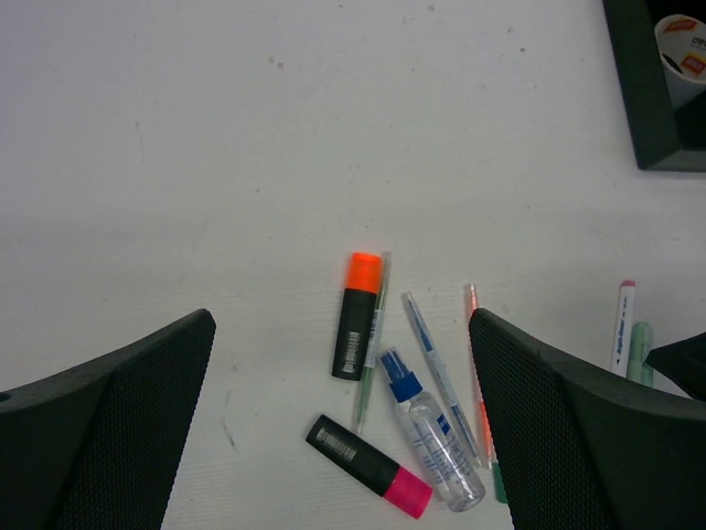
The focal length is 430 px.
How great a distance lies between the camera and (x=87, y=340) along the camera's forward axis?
0.33 m

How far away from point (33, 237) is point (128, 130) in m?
0.12

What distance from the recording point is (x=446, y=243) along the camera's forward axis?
38.9 centimetres

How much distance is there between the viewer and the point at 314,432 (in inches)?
12.76

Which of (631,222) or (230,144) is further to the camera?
(631,222)

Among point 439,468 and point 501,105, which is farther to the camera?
point 501,105

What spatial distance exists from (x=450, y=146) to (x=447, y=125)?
23 mm

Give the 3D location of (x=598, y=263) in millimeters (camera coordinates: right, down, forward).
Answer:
(227, -5, 406)

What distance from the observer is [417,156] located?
1.335 ft

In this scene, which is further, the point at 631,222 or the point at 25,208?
the point at 631,222

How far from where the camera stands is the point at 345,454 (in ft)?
1.05

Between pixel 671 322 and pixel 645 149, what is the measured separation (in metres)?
0.17

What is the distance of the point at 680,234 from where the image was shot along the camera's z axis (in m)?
0.43

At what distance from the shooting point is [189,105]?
388 millimetres

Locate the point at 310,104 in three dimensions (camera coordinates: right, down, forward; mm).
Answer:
(-47, -155, 405)

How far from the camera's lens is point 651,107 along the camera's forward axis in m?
0.42

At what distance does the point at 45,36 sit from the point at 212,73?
0.15 metres
